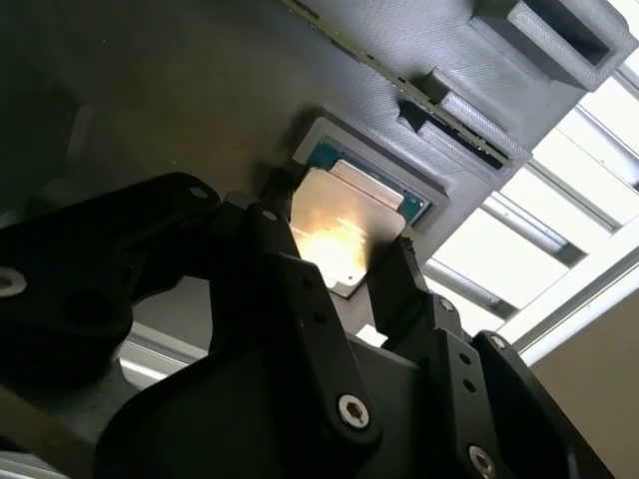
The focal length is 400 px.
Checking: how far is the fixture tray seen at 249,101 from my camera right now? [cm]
13.5 centimeters
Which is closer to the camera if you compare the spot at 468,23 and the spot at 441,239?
the spot at 468,23
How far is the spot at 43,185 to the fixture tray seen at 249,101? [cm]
8.7 centimeters
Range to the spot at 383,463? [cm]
6.5 centimeters
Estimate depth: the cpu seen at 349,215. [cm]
14.4 centimeters
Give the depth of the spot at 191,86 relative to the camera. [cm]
13.2 centimeters
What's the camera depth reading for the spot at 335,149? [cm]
13.3 centimeters
